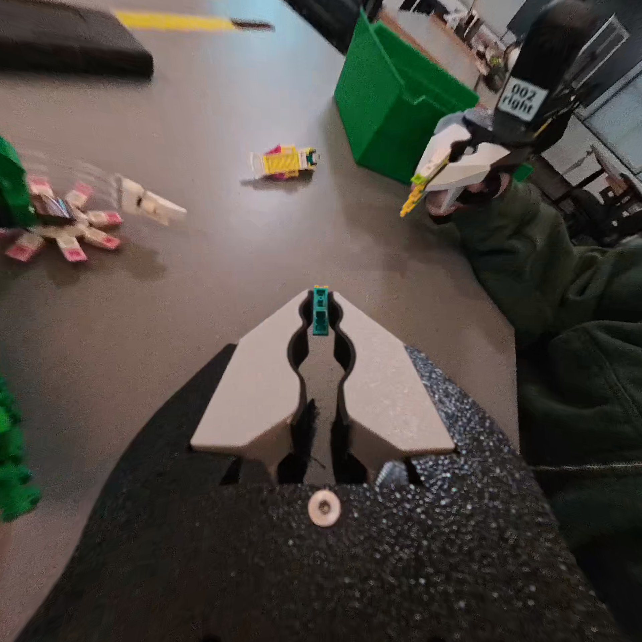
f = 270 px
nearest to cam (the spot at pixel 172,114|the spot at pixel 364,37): The spot at pixel 172,114
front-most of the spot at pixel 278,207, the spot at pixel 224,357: The spot at pixel 224,357
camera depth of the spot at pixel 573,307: 34.1 cm
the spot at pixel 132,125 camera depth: 22.9 cm
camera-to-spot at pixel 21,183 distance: 13.0 cm
